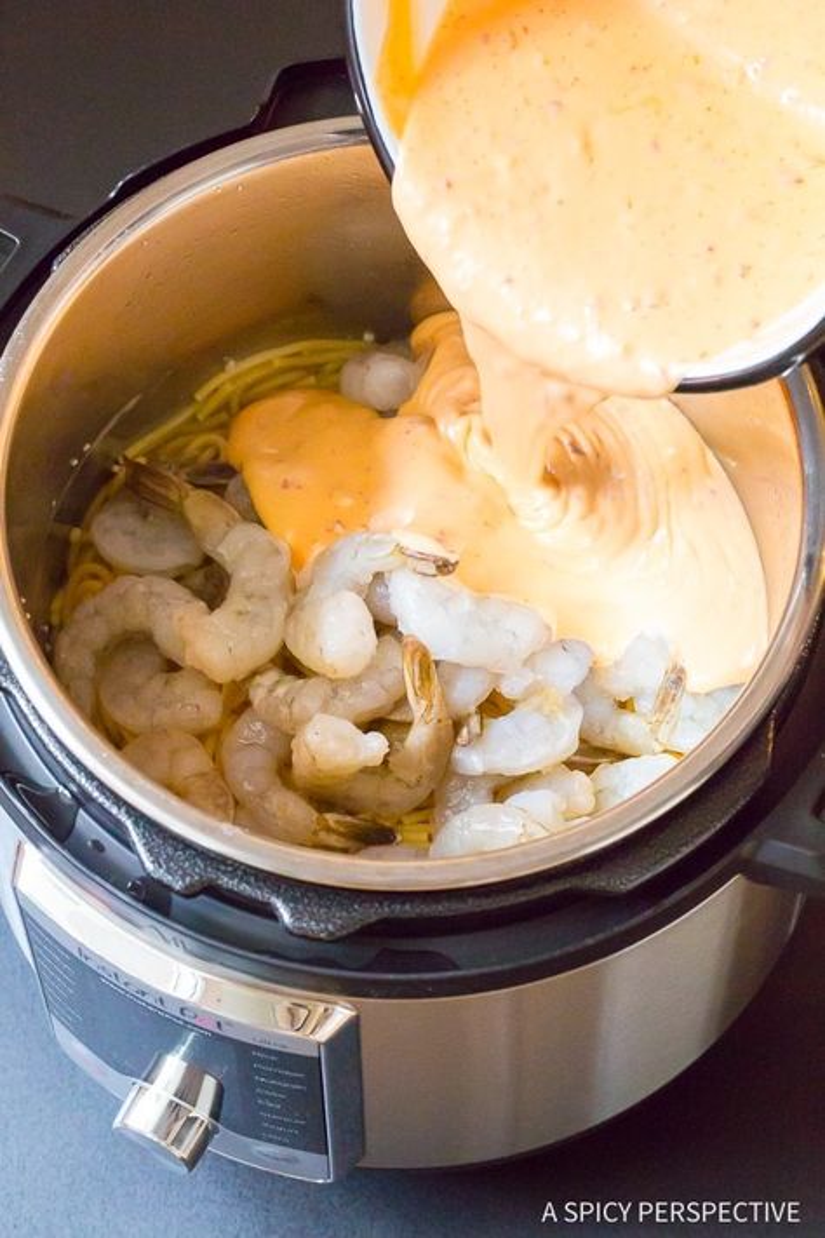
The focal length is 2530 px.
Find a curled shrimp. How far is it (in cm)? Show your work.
Location: (246, 573)
Edges: (160, 469), (258, 666)
Size in pixels = sqrt((258 - 160)^2 + (666 - 469)^2) = 220 px
Real size: about 6.2 cm
Distance from the camera = focal length * real size / size in pixels = 2530 * 6.2 / 220 = 71.3 cm
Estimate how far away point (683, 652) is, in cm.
72.1
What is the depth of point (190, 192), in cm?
71.1
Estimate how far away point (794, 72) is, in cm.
61.9
